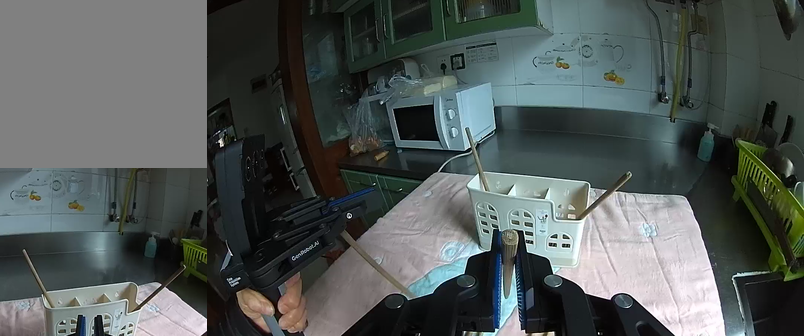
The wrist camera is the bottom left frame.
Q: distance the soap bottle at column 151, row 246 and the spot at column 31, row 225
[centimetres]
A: 72.4 centimetres
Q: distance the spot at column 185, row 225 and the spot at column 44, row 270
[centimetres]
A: 99.0 centimetres
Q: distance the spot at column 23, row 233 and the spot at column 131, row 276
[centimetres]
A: 63.7 centimetres
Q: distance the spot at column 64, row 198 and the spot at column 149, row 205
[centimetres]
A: 57.3 centimetres
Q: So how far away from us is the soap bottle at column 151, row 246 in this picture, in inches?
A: 45.8 inches
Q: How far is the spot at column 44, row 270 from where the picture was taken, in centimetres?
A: 82.9 centimetres
